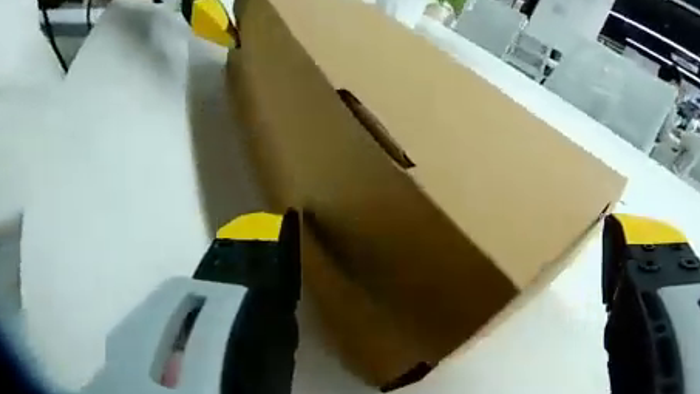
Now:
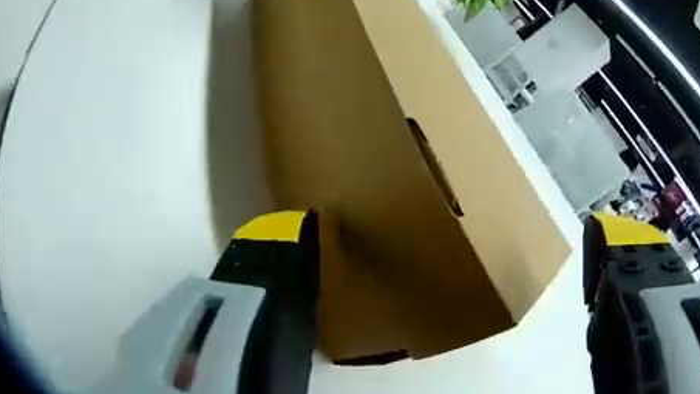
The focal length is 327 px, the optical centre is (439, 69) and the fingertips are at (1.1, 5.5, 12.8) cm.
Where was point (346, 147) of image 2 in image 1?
[311, 152]
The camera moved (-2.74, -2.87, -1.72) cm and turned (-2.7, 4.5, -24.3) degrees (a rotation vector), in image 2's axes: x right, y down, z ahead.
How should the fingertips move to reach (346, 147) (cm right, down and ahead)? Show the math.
Match in image 1: (311, 152)
Lens distortion: too large to triangulate
Depth by eye ≈ 13.3 cm
Right of the camera ≈ -4.0 cm
Down from the camera ≈ 3.3 cm
From the fingertips = (right, down, depth) − fingertips = (-4.0, 3.3, 13.3) − (1.1, 5.5, 12.8) = (-5.1, -2.2, 0.5) cm
Between the fingers? no
